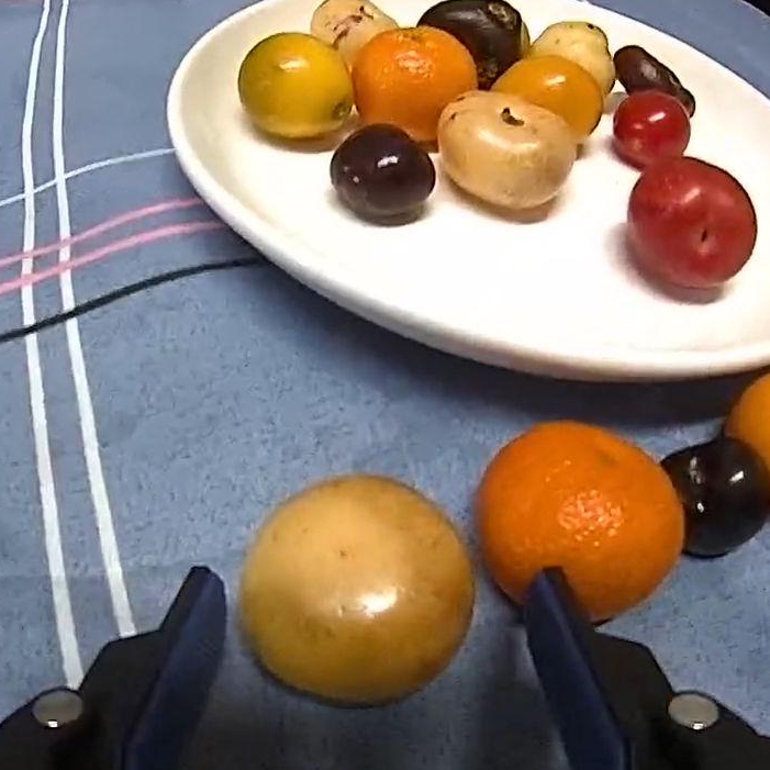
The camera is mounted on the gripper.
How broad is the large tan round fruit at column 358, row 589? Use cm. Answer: 4.5
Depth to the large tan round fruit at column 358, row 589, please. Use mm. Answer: 116
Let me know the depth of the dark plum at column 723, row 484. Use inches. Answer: 5.4
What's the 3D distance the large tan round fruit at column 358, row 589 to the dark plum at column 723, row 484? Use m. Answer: 0.086
